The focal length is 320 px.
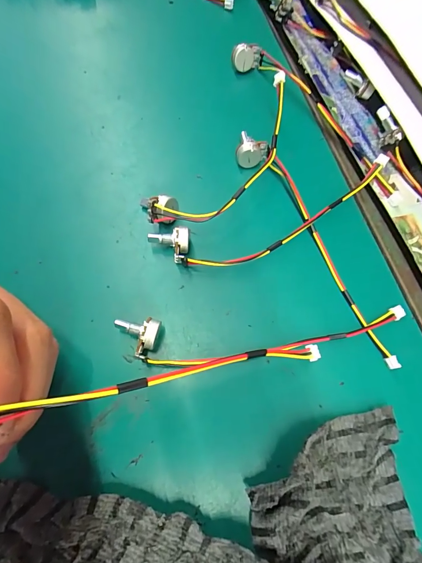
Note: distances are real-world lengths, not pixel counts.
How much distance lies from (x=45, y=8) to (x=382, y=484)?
42.1cm

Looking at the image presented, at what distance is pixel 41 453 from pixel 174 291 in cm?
10.9

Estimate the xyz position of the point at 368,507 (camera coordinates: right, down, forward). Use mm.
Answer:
(77, 110, 151)

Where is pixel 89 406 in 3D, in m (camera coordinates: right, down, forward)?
(-0.065, 0.067, 0.170)

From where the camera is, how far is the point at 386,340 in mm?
183

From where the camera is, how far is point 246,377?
0.582ft

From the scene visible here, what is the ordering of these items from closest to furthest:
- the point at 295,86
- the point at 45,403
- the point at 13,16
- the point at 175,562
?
the point at 45,403, the point at 175,562, the point at 295,86, the point at 13,16

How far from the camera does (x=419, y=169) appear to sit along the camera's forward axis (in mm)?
217

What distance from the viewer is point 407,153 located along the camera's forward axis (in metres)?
0.22

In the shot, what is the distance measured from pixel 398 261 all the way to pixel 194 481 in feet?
0.57

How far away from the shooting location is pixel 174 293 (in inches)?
7.61

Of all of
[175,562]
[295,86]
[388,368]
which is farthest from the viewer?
[295,86]

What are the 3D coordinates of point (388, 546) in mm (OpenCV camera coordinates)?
(84, 125, 146)

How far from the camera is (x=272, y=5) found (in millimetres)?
251

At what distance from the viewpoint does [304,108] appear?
24.9 cm

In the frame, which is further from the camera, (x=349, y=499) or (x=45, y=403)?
(x=349, y=499)

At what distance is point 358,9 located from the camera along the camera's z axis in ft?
0.79

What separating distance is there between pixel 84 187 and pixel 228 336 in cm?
13.8

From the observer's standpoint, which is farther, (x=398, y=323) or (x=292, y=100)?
(x=292, y=100)

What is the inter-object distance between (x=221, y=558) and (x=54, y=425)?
0.10 meters

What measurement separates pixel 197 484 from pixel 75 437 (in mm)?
68

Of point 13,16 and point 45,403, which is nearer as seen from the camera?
point 45,403

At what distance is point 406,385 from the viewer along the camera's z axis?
176 mm
